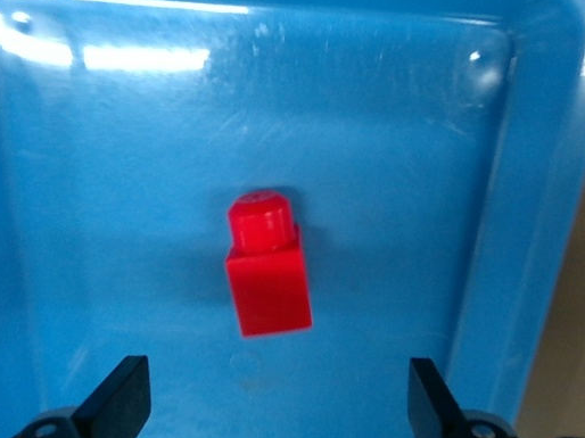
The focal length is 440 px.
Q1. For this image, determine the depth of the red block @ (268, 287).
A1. Depth: 7.4 inches.

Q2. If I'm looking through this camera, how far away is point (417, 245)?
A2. I'd estimate 8.4 inches.

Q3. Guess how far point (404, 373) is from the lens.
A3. I'd say 9.4 inches.

